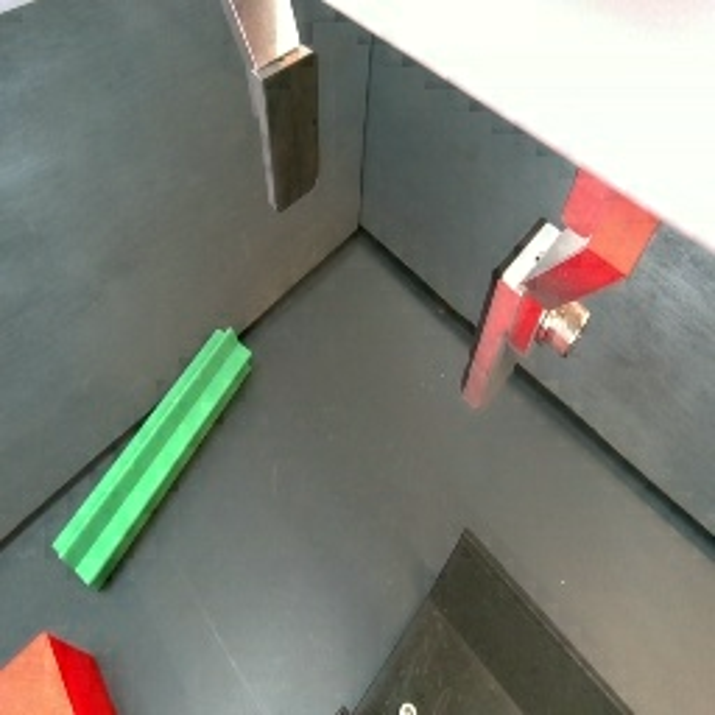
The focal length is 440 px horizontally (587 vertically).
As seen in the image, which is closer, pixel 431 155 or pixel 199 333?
pixel 199 333

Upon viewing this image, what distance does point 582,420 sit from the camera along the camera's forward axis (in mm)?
323

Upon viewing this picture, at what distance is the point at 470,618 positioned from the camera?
0.25m

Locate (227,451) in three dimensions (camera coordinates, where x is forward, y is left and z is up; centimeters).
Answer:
(31.3, 8.7, -4.9)

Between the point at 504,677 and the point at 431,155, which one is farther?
the point at 431,155

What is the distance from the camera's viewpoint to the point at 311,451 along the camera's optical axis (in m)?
0.31

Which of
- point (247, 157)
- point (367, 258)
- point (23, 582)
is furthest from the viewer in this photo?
point (367, 258)

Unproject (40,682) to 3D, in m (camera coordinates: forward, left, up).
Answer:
(0.203, 0.145, -0.113)

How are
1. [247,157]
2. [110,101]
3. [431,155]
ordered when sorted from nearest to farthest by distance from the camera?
1. [110,101]
2. [247,157]
3. [431,155]

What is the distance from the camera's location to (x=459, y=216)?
0.36 metres

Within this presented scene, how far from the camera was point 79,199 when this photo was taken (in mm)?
290

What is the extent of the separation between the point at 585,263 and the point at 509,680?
207mm

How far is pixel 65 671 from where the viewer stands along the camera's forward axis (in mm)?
211

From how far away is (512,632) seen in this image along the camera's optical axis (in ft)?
0.77

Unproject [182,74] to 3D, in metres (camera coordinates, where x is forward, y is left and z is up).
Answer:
(0.319, 0.122, 0.158)

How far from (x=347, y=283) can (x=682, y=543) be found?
0.28 metres

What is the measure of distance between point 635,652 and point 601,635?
0.060ft

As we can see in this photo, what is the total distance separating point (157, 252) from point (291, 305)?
110 mm

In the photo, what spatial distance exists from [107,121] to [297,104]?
23.5cm

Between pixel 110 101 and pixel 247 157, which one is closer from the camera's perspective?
pixel 110 101

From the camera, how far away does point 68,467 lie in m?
0.29

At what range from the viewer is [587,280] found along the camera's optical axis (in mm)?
97

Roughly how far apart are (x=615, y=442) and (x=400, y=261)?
202 millimetres
